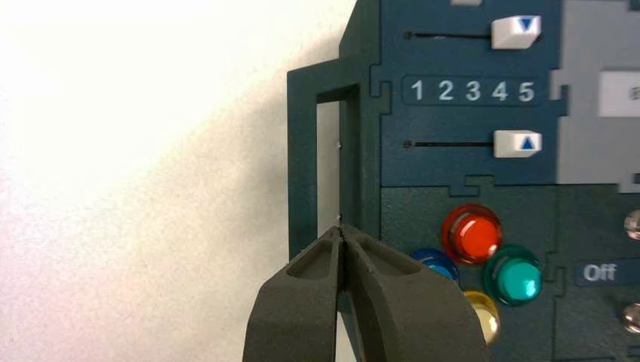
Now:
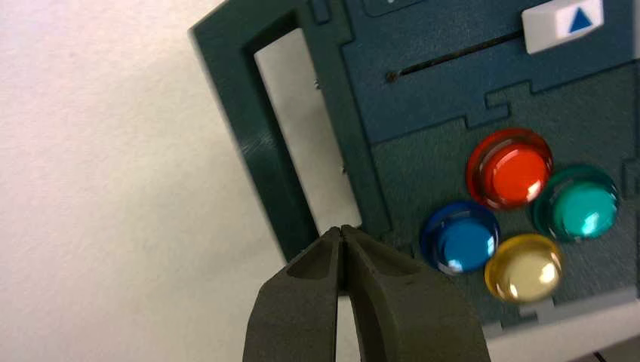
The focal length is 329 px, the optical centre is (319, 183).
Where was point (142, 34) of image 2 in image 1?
[66, 319]
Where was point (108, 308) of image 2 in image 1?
out of view
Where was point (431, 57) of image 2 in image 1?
moved
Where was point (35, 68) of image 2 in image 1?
out of view
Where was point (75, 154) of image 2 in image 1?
out of view
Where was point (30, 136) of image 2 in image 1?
out of view
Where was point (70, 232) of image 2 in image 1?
out of view
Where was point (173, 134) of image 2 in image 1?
out of view
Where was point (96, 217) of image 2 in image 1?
out of view
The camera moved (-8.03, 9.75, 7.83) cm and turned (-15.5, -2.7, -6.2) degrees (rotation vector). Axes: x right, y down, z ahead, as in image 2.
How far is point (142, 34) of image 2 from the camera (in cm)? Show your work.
Match in image 1: (66, 319)
Lens distortion: small
Without the rotation = (66, 319) rotated by (15.5, 2.7, 6.2) degrees = (96, 196)
Parallax in y = 196 - 34 = 162 px
Pixels from centre = 196 - 183 = 13 px
Depth = (focal length * move down - pixels from centre * move ahead) / parallax = (329 * 9.75 - 13 * 7.83) / 162 = (3207.75 - 101.79) / 162 = 3105.96 / 162 = 19.2 cm
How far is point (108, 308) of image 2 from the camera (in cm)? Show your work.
Match in image 1: out of view, so can't triangulate
Estimated depth ~ 24.5 cm
